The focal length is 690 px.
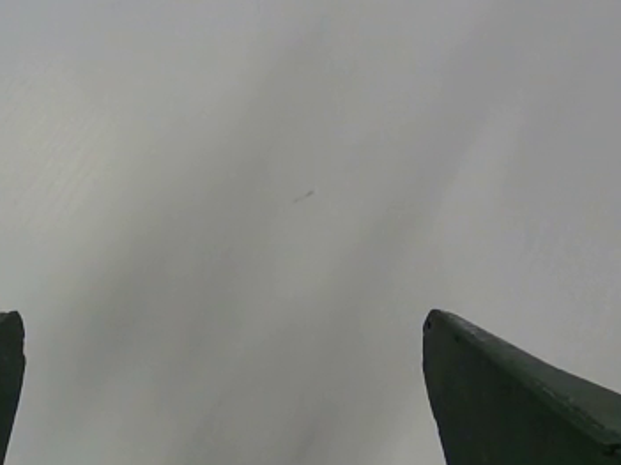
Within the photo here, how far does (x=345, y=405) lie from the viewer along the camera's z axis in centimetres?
29.2

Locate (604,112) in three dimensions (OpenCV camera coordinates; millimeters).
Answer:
(141, -58, 354)

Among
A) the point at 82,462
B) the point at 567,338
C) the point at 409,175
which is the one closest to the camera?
the point at 82,462

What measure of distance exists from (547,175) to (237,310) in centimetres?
15.8

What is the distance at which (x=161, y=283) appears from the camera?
0.31 metres

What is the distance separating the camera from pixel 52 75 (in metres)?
0.35

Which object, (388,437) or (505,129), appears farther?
(505,129)

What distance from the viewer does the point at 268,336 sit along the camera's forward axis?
30.1 centimetres

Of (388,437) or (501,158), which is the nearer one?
(388,437)

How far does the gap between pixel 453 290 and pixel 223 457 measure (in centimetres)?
12.3

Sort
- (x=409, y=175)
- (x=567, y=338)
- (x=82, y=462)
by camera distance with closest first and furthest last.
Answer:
(x=82, y=462)
(x=567, y=338)
(x=409, y=175)

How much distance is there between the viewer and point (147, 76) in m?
0.35

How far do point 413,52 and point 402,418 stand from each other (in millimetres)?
183

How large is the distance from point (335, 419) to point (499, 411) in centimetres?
18.6

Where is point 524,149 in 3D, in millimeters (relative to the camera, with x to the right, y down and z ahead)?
(100, -39, 344)

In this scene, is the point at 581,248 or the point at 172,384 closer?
the point at 172,384

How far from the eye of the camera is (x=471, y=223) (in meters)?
0.33

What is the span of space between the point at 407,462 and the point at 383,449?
0.036ft

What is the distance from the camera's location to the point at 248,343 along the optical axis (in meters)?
0.30

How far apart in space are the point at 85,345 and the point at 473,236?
0.593 ft

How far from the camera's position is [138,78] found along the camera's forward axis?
1.140 ft

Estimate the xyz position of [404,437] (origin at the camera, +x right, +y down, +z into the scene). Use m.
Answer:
(0.038, 0.084, 0.289)

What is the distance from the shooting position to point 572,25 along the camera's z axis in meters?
0.37
